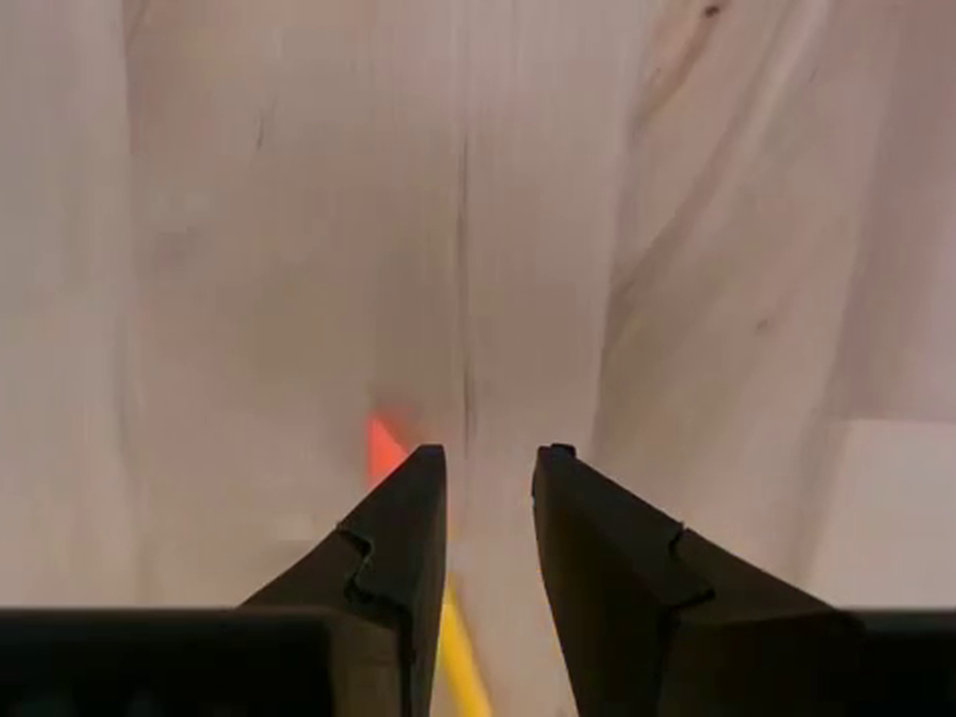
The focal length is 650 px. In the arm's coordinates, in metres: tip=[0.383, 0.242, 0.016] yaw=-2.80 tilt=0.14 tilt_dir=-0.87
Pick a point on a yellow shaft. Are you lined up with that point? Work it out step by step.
Yellow shaft: at (458, 647)
Going straight down, the gripper lands at: (491, 425)
Error right in the picture ≈ -0.007 m
Error up in the picture ≈ -0.052 m
Picture right, in the arm's axes = (cos(yaw), sin(yaw)) = (cos(-2.80), sin(-2.80)) = (-0.942, -0.335)
Picture up, in the arm's axes = (-sin(yaw), cos(yaw)) = (0.335, -0.942)
Move = error right × picture right + error up × picture up = -0.007 × (-0.942, -0.335) + (-0.052) × (0.335, -0.942) = (-0.011, 0.051) m
Goal = tip + move = (0.383, 0.242) + (-0.011, 0.051) = (0.372, 0.293) m
Length of the move = √((-0.011)² + 0.051²) = 0.052 m
Lined up (within 0.02 m)? 0.052 ≥ 0.02, so no
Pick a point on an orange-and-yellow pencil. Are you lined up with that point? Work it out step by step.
Orange-and-yellow pencil: at (384, 446)
Going straight down, the gripper lands at: (491, 425)
Error right in the picture ≈ -0.022 m
Error up in the picture ≈ -0.005 m
Picture right, in the arm's axes = (cos(yaw), sin(yaw)) = (cos(-2.80), sin(-2.80)) = (-0.942, -0.335)
Picture up, in the arm's axes = (-sin(yaw), cos(yaw)) = (0.335, -0.942)
Move = error right × picture right + error up × picture up = -0.022 × (-0.942, -0.335) + (-0.005) × (0.335, -0.942) = (0.019, 0.012) m
Goal = tip + move = (0.383, 0.242) + (0.019, 0.012) = (0.402, 0.254) m
Length of the move = √(0.019² + 0.012²) = 0.022 m
Lined up (within 0.02 m)? 0.022 ≥ 0.02, so no
